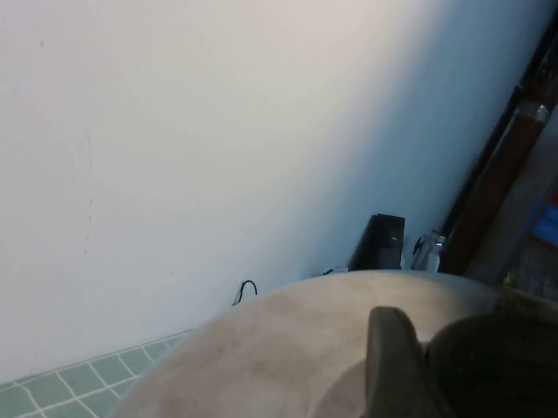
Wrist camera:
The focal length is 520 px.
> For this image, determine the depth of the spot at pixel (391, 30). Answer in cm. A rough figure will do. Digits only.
67
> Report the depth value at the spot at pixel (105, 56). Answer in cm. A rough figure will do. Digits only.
40
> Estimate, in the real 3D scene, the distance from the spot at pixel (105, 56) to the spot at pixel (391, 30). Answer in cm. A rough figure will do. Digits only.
40
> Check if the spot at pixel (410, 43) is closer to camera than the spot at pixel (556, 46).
Yes.
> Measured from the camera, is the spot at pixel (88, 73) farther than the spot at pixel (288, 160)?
No.
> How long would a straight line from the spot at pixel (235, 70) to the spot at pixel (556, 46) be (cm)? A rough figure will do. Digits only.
86
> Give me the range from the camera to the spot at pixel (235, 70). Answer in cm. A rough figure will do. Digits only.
51
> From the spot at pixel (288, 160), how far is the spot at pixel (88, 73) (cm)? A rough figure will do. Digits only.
29
